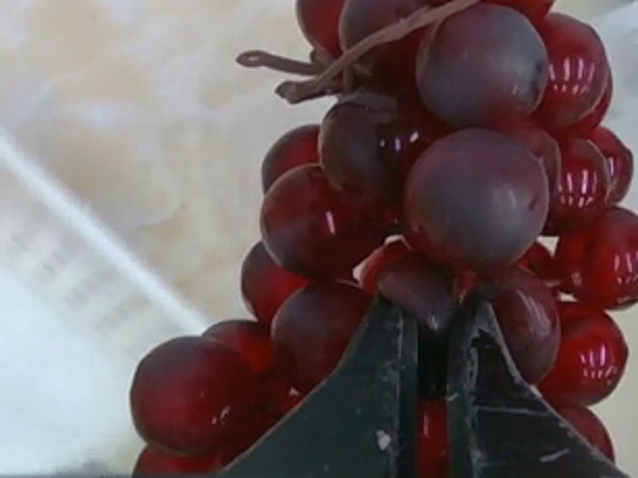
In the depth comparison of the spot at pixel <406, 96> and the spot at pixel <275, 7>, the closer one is the spot at pixel <406, 96>.
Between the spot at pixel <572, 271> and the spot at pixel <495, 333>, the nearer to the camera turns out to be the spot at pixel <495, 333>.
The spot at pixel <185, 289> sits 41 cm from the camera.
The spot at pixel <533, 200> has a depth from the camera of 13 cm.
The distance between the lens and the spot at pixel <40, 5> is 41 cm.
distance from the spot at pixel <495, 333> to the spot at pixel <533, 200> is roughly 2 cm
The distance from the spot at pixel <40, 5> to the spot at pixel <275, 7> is 11 cm.
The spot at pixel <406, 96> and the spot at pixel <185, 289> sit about 28 cm from each other.
